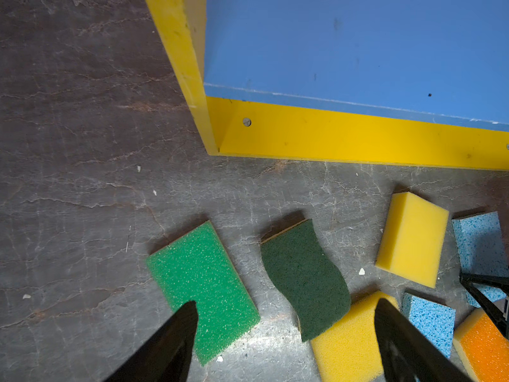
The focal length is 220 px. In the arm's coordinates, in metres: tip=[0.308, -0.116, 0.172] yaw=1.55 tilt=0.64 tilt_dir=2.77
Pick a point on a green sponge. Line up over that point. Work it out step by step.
Green sponge: at (201, 281)
Where the gripper would land: (251, 254)
Offset right in the picture ~ -0.052 m
Offset up in the picture ~ -0.019 m
Picture right, in the arm's axes = (cos(yaw), sin(yaw)) = (cos(1.55), sin(1.55)) = (0.021, 1.000)
Picture up, in the arm's axes = (-sin(yaw), cos(yaw)) = (-1.000, 0.021)
Move = offset right * picture right + offset up * picture up = -0.052 * (0.021, 1.000) + (-0.019) * (-1.000, 0.021) = (0.018, -0.052) m
Target = tip + move = (0.308, -0.116) + (0.018, -0.052) = (0.326, -0.168) m
Distance to move = sqrt(0.018**2 + (-0.052)**2) = 0.055 m
Lined up before moving (within 0.02 m)? 0.055 >= 0.02, so no
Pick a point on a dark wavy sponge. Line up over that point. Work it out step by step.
Dark wavy sponge: at (303, 274)
Where the gripper would land: (251, 254)
Offset right in the picture ~ 0.054 m
Offset up in the picture ~ -0.018 m
Picture right, in the arm's axes = (cos(yaw), sin(yaw)) = (cos(1.55), sin(1.55)) = (0.021, 1.000)
Picture up, in the arm's axes = (-sin(yaw), cos(yaw)) = (-1.000, 0.021)
Move = offset right * picture right + offset up * picture up = 0.054 * (0.021, 1.000) + (-0.018) * (-1.000, 0.021) = (0.019, 0.054) m
Target = tip + move = (0.308, -0.116) + (0.019, 0.054) = (0.327, -0.062) m
Distance to move = sqrt(0.019**2 + 0.054**2) = 0.057 m
Lined up before moving (within 0.02 m)? 0.057 >= 0.02, so no
